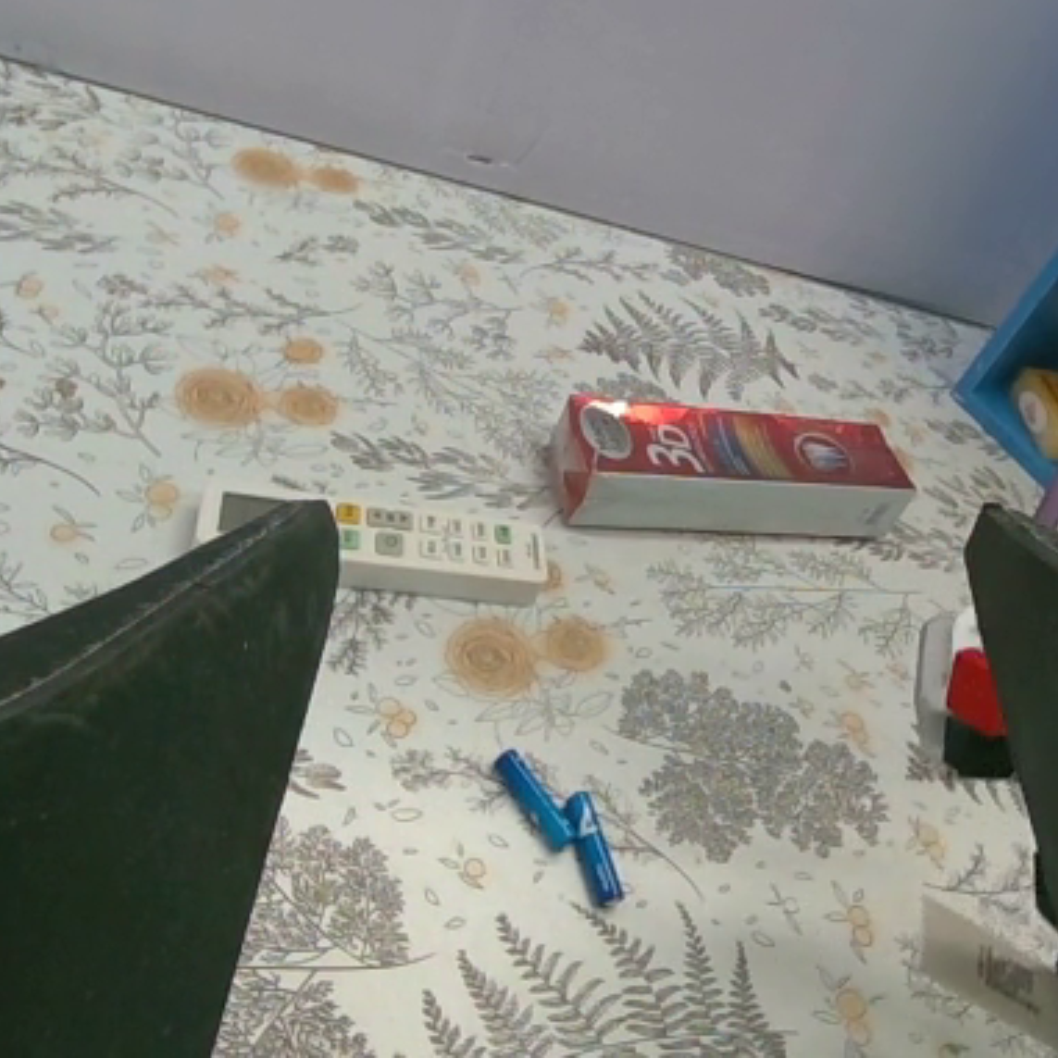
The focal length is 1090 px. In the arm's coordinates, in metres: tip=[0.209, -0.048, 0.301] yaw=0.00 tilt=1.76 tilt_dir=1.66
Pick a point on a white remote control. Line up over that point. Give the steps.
White remote control: pixel (417, 551)
Where the gripper would land: below the image
Gap right in the image ≈ -0.005 m
Gap up in the image ≈ 0.222 m
Image right, in the arm's axes = (cos(yaw), sin(yaw)) = (cos(0.00), sin(0.00)) = (1.000, 0.000)
Image up, in the arm's axes = (-sin(yaw), cos(yaw)) = (0.000, 1.000)
Move = gap right · image right + gap up · image up = -0.005 · (1.000, 0.000) + 0.222 · (0.000, 1.000) = (-0.005, 0.222) m
Target = tip + move = (0.209, -0.048) + (-0.005, 0.222) = (0.204, 0.174) m
Distance to move = √((-0.005)² + 0.222²) = 0.222 m
Lined up before moving (within 0.02 m)? 0.222 ≥ 0.02, so no
